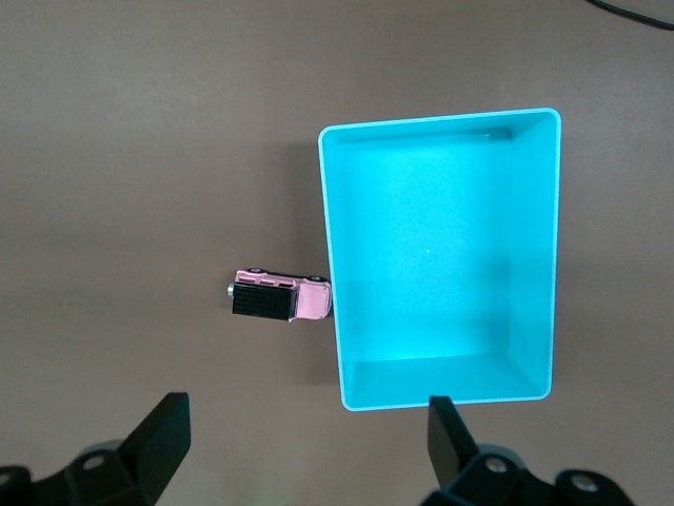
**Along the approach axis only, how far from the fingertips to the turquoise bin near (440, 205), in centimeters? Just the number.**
36.9

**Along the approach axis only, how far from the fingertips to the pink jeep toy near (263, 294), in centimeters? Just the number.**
34.0

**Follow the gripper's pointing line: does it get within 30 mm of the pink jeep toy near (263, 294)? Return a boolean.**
false

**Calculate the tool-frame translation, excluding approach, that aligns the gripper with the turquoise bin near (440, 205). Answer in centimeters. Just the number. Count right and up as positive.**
[+14.4, +8.1]

